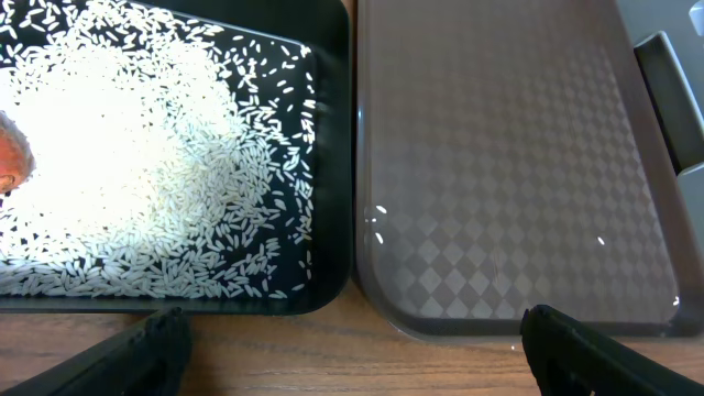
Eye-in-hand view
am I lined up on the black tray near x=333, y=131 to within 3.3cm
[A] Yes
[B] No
[A] Yes
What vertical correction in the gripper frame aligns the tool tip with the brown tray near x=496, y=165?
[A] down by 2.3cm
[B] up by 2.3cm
[A] down by 2.3cm
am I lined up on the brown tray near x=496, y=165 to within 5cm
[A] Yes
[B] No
[B] No
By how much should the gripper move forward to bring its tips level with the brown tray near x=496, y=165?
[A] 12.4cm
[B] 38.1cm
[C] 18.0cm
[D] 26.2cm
[C] 18.0cm
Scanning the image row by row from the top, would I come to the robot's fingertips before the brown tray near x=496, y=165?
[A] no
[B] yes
[A] no
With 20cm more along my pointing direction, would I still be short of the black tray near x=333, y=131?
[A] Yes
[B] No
[B] No
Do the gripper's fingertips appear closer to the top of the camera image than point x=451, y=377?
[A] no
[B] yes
[B] yes
